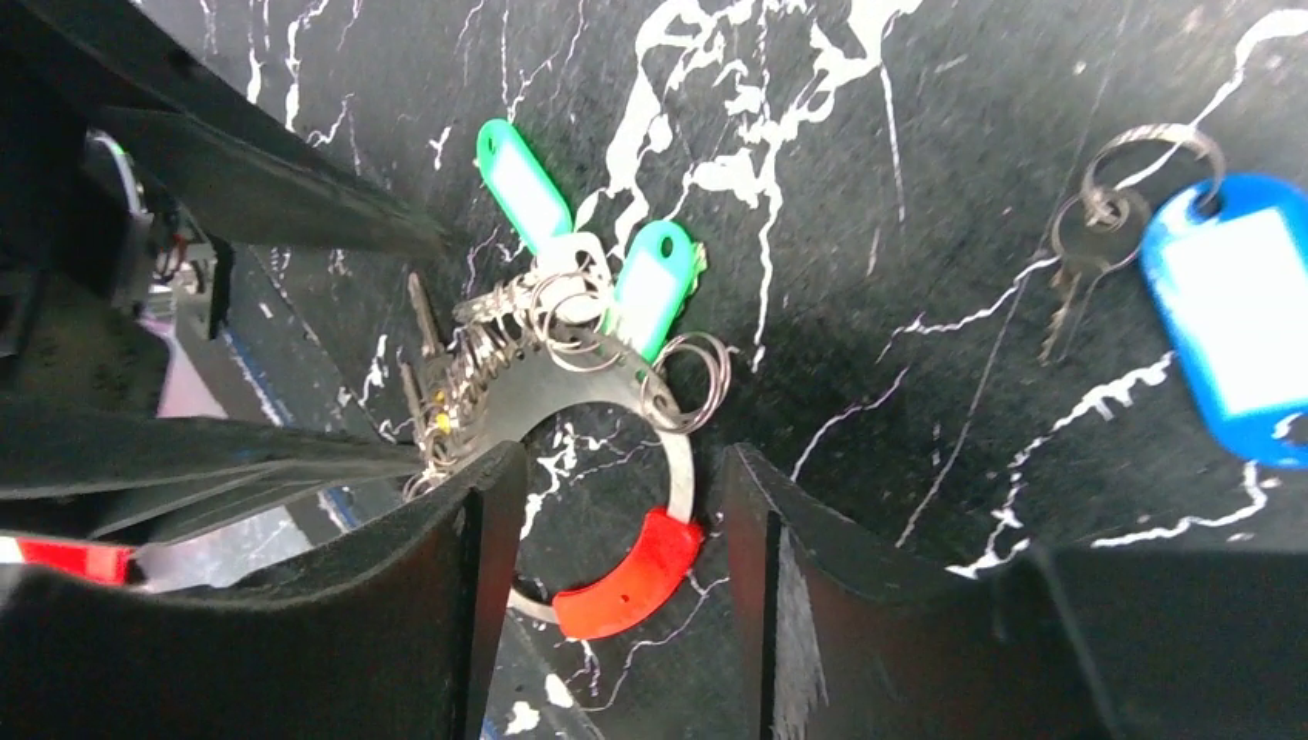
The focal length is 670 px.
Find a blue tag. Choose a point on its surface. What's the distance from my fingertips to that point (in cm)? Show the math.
Where the fingertips would meet: at (619, 456), depth: about 14.9 cm
Blue tag: at (1223, 262), depth: about 10.5 cm
Forward = object depth - fingertip depth = 10.5 - 14.9 = -4.4 cm
Right of the fingertips: about 9.8 cm
Down from the fingertips: about -3.6 cm
Distance = sqrt(forward^2 + right^2 + down^2) = sqrt((-4.4)^2 + 9.8^2 + (-3.6)^2) = 11.3 cm
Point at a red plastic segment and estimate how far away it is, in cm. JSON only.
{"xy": [606, 608], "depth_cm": 21.6}
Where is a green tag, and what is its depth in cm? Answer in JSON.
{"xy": [532, 204], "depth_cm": 19.7}
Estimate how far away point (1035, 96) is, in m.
0.119
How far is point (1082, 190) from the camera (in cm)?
11.7
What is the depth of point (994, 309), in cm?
13.1
